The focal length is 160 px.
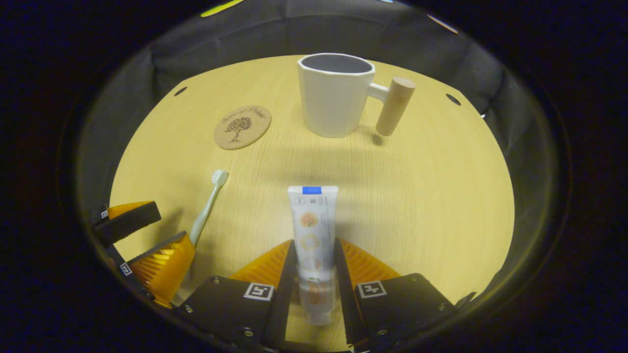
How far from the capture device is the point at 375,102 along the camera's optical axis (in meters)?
0.208

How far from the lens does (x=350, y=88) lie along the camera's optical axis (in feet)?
0.358

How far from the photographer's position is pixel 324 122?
156mm

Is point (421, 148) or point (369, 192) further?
point (421, 148)

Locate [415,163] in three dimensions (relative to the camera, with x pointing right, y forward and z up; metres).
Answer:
(0.124, 0.164, 0.024)

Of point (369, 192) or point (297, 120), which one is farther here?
point (297, 120)

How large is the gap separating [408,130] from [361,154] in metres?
0.097

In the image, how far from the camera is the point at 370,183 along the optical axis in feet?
0.509

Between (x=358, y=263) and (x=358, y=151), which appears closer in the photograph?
(x=358, y=263)

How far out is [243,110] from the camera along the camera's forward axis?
0.201 meters

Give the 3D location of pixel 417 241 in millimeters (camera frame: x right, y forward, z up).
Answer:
(109, 129, -74)

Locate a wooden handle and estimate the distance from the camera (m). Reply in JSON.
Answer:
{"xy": [395, 106], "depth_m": 0.110}

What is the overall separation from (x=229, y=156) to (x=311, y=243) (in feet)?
0.481

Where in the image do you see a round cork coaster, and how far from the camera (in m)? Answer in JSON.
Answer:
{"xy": [243, 126], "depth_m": 0.186}

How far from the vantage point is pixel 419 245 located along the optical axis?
0.127 meters

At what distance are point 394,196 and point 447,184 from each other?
92 mm

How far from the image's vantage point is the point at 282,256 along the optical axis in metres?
0.107

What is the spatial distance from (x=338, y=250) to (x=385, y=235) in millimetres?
53

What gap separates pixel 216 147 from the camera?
0.178 metres

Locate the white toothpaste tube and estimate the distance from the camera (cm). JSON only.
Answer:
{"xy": [312, 230], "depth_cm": 12.2}

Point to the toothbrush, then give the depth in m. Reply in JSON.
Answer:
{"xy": [208, 206], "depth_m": 0.143}

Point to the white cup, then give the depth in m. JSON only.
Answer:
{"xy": [336, 95], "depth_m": 0.118}
